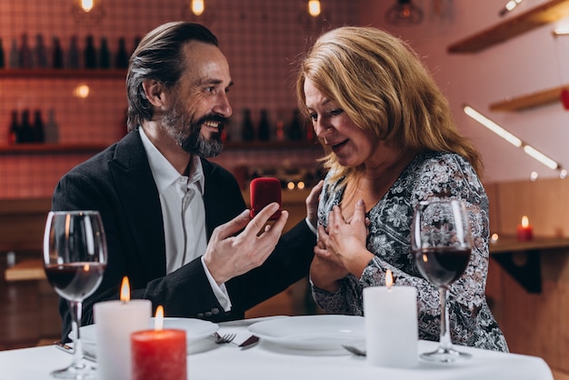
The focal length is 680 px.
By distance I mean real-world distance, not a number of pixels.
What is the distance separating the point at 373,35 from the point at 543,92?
1.97 m

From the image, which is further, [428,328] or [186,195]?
[186,195]

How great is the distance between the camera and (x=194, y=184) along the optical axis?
1.98 meters

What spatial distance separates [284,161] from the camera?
5758 mm

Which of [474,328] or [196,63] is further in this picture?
[196,63]

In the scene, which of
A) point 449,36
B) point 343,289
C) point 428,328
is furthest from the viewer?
point 449,36

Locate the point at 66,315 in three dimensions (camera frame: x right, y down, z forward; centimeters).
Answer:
(-51, 29, 160)

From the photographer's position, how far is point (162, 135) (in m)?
1.96

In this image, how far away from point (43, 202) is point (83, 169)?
205 centimetres

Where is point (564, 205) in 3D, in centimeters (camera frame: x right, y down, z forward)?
(137, 8, 333)

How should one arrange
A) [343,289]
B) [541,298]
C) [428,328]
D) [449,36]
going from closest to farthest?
[428,328], [343,289], [541,298], [449,36]

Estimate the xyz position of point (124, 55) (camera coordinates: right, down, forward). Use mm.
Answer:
(-1228, -1032, 5262)

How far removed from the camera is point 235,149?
5664mm

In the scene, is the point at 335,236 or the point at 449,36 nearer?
the point at 335,236

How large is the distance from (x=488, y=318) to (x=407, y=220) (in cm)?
28

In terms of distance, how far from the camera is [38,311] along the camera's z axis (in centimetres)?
370

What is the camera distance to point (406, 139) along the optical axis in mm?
1672

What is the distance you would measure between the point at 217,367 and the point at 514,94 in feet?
10.4

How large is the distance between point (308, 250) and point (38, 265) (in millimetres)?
1600

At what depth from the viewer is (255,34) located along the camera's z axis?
18.7ft

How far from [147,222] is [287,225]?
85.0 inches

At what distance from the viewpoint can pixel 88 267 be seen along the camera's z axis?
0.96 meters

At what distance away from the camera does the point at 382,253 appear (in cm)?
162
